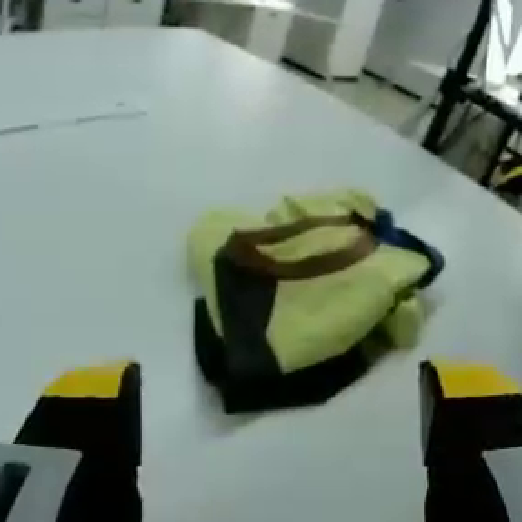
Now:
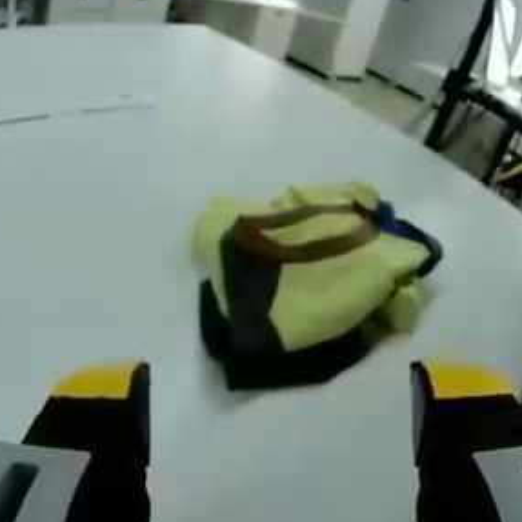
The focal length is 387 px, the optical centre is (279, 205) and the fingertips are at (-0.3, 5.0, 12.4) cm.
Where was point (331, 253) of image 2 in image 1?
[329, 270]
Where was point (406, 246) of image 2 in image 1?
[406, 257]
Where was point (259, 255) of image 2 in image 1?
[254, 271]
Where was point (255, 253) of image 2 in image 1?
[250, 270]
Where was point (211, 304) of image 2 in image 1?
[206, 324]
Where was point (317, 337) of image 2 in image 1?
[315, 357]
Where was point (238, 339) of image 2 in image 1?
[234, 362]
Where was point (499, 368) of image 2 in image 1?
[505, 370]
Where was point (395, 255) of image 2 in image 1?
[395, 268]
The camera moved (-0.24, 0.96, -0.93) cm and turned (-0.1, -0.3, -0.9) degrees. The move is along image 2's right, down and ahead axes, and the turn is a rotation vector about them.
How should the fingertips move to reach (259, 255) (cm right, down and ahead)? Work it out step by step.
Same point in image 1: (254, 271)
Lens distortion: small
Corrected for the turn = (254, 271) rotated by (0.1, 0.3, 0.9) degrees = (255, 270)
Disparity in y = 270 − 255 = 15 px
Pixels from centre = 270 − 205 = 65 px
Depth = (focal length × move down − pixels from centre × move ahead) ÷ disparity = (387 × 0.96 − 65 × (-0.93)) ÷ 15 = (371.52 − (-60.45)) ÷ 15 = 431.97 ÷ 15 = 28.8 cm
Right of the camera = (x − centre x) × depth ÷ focal length = (259 − 279) × 28.8 ÷ 387 = -1.5 cm
Down from the camera = (y − centre y) × depth ÷ focal length = (255 − 205) × 28.8 ÷ 387 = 3.7 cm
From the fingertips = (right, down, depth) − fingertips = (-1.5, 3.7, 28.8) − (-0.3, 5.0, 12.4) = (-1.2, -1.3, 16.4) cm
Would closing now pinch that exact spot? no
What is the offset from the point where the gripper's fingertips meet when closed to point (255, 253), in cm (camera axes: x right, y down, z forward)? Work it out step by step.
Same point in image 1: (250, 270)
Lens distortion: small
Corrected for the turn = (250, 270) rotated by (0.1, 0.3, 0.9) degrees = (251, 269)
Disparity in y = 269 − 253 = 16 px
Pixels from centre = 269 − 205 = 64 px
Depth = (focal length × move down − pixels from centre × move ahead) ÷ disparity = (387 × 0.96 − 64 × (-0.93)) ÷ 16 = (371.52 − (-59.52)) ÷ 16 = 431.04 ÷ 16 = 26.9 cm
Right of the camera = (x − centre x) × depth ÷ focal length = (255 − 279) × 26.9 ÷ 387 = -1.7 cm
Down from the camera = (y − centre y) × depth ÷ focal length = (253 − 205) × 26.9 ÷ 387 = 3.3 cm
From the fingertips = (right, down, depth) − fingertips = (-1.7, 3.3, 26.9) − (-0.3, 5.0, 12.4) = (-1.4, -1.7, 14.5) cm
Would closing now pinch that exact spot? no
